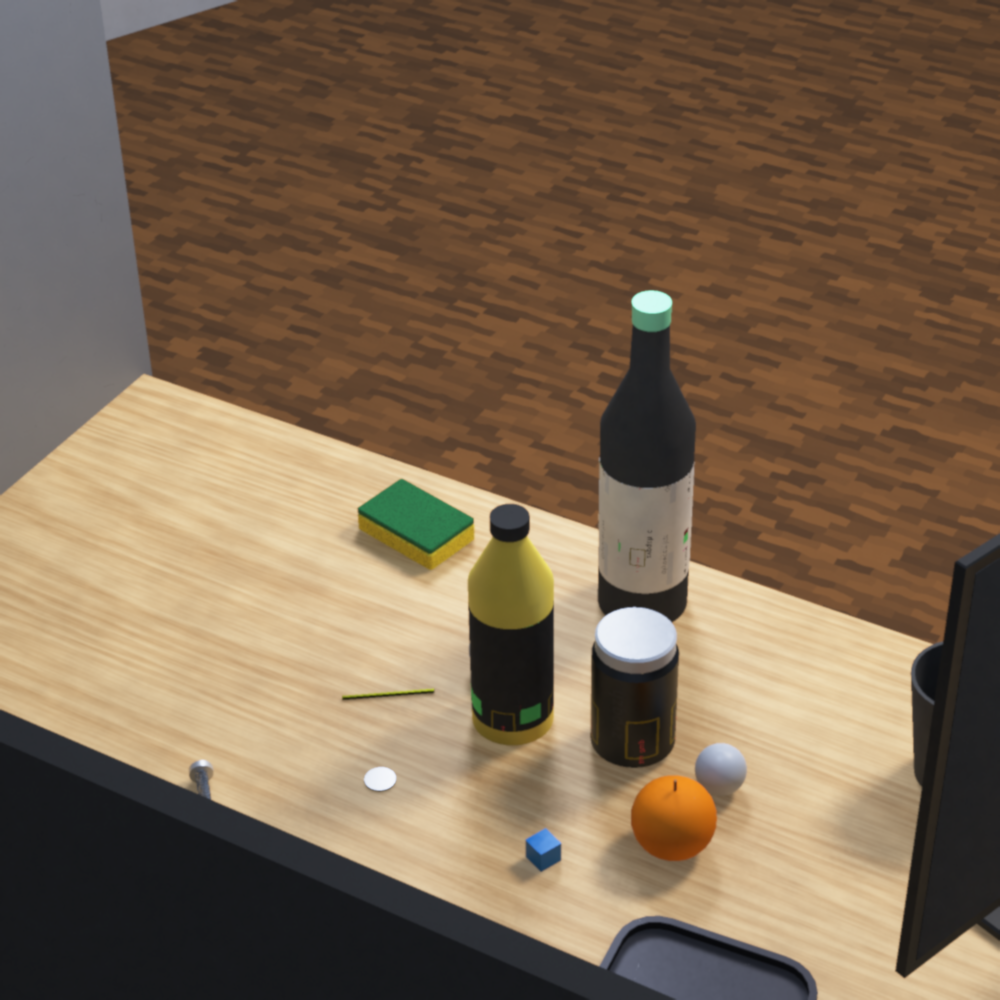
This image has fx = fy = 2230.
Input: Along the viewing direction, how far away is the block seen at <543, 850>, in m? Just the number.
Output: 1.64
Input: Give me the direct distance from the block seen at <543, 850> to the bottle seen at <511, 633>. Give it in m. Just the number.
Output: 0.16
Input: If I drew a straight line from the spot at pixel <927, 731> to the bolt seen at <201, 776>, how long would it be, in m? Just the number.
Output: 0.55
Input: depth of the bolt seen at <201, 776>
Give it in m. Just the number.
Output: 1.72
